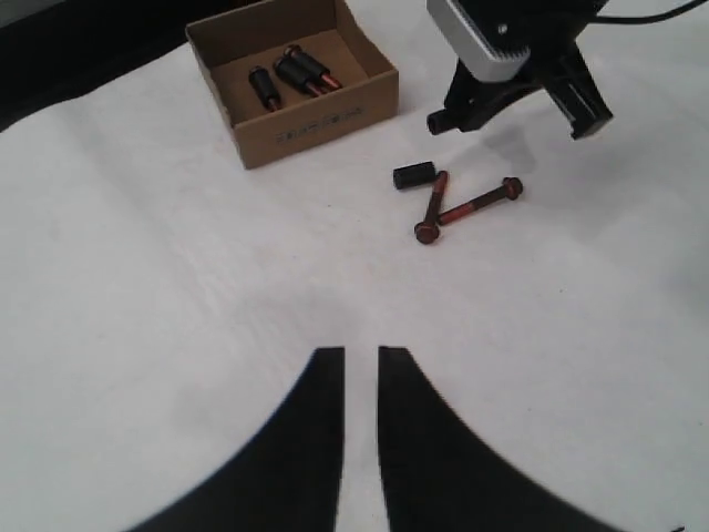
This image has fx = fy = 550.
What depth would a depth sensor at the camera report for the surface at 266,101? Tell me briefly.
Approximately 503 mm.
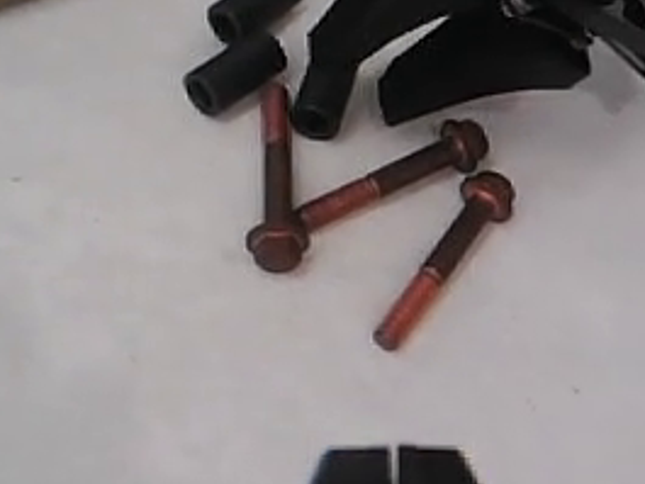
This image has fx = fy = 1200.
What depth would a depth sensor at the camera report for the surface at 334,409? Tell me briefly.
Approximately 365 mm.
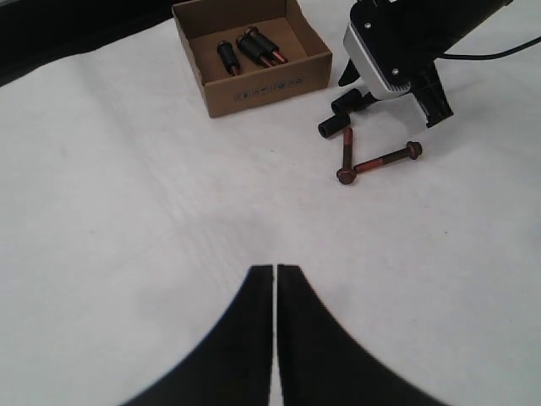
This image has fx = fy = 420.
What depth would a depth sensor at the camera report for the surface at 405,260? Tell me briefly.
Approximately 383 mm.
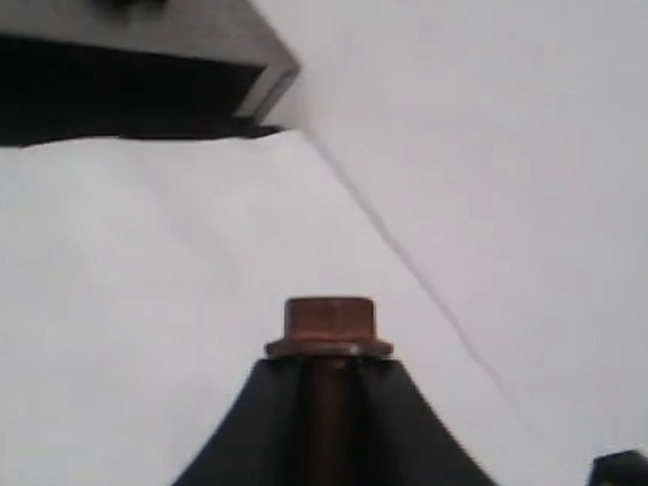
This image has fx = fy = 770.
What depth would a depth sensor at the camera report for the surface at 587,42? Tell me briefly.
Approximately 665 mm.
